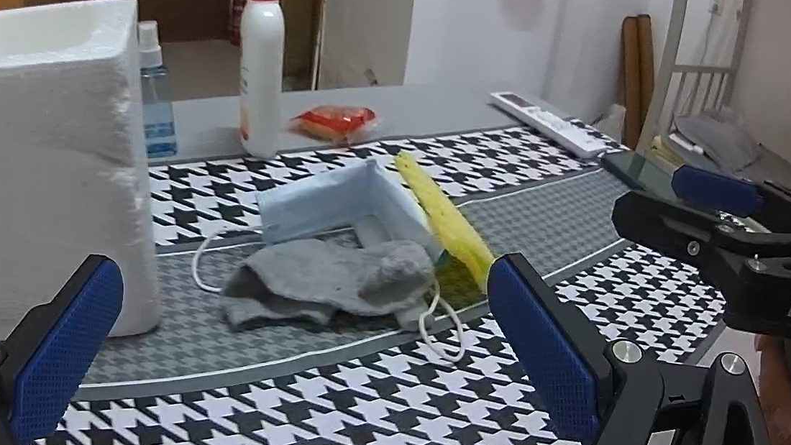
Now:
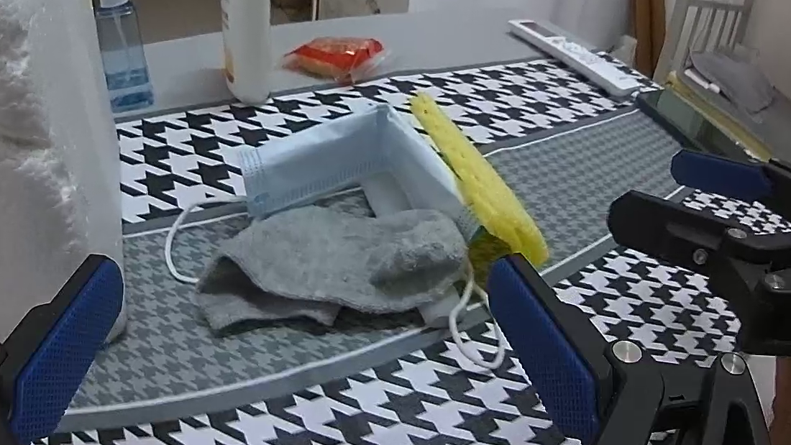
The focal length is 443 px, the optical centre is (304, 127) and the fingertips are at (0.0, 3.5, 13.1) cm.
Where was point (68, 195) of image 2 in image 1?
[139, 205]
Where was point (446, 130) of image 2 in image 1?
[425, 184]
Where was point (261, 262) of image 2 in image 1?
[273, 273]
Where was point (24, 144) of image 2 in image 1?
[116, 162]
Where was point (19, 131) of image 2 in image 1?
[114, 152]
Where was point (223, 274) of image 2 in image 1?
[243, 281]
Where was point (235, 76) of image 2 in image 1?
[249, 134]
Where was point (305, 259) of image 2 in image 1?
[307, 274]
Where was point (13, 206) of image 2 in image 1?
[99, 206]
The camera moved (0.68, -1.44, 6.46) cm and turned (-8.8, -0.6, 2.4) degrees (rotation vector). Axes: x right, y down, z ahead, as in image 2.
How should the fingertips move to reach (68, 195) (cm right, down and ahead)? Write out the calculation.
Same point in image 1: (139, 205)
Lens distortion: too large to triangulate
Estimated depth ≈ 13.3 cm
Right of the camera ≈ -7.9 cm
Down from the camera ≈ 2.3 cm
Offset = (right, down, depth) - fingertips = (-7.9, 2.3, 13.3) - (0.0, 3.5, 13.1) = (-7.9, -1.2, 0.2) cm
Is that point where the fingertips would close? no
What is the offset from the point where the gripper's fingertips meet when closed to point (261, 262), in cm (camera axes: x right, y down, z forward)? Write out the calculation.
Same point in image 1: (273, 273)
Lens distortion: small
Without the rotation = (273, 273) rotated by (8.8, 0.6, -2.4) degrees = (283, 202)
Parallax in y = 202 - 262 = -60 px
Pixels from centre = 202 - 127 = 75 px
Depth = (focal length × move down - pixels from centre × move ahead) / parallax = (443 × (-1.44) - 75 × 6.46) / (-60) = (-637.92 - 484.5) / (-60) = -1122.42 / (-60) = 18.7 cm
Right of the camera ≈ -1.9 cm
Down from the camera ≈ 5.9 cm
Offset = (right, down, depth) - fingertips = (-1.9, 5.9, 18.7) - (0.0, 3.5, 13.1) = (-1.9, 2.4, 5.6) cm
Is that point where the fingertips would close? no
